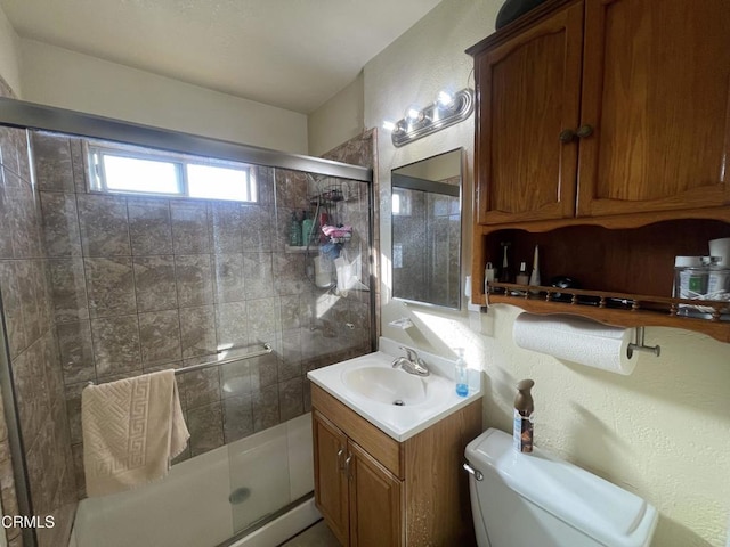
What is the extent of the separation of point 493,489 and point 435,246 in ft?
3.25

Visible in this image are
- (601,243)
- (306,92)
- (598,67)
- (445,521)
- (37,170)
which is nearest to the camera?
(598,67)

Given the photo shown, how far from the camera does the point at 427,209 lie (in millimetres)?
1475

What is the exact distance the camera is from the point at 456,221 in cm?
133

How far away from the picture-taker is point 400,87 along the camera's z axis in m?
1.56

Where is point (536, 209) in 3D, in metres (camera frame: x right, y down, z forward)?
(0.51, -0.19, 0.86)

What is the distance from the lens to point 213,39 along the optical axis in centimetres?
152

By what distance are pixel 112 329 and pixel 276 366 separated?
39.8 inches

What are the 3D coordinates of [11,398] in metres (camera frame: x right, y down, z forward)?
(-1.20, 0.42, 0.99)

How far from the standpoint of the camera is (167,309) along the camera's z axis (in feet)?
5.98

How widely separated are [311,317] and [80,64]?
198cm

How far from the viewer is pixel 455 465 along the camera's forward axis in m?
1.19

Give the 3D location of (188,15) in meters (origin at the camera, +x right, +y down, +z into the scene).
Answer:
(-0.82, -1.21, 1.36)

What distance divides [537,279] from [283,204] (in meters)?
1.74

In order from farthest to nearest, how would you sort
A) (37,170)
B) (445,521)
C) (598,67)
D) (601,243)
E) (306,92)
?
(306,92), (37,170), (445,521), (601,243), (598,67)

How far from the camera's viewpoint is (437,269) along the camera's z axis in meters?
1.44

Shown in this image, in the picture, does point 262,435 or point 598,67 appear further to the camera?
point 262,435

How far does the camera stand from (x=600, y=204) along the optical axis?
73 centimetres

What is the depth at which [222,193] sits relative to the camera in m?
1.97

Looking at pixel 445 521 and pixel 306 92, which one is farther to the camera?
pixel 306 92

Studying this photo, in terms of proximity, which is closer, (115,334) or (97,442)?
(97,442)

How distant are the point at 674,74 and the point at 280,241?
2.04 m

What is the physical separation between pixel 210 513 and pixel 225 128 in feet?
7.94
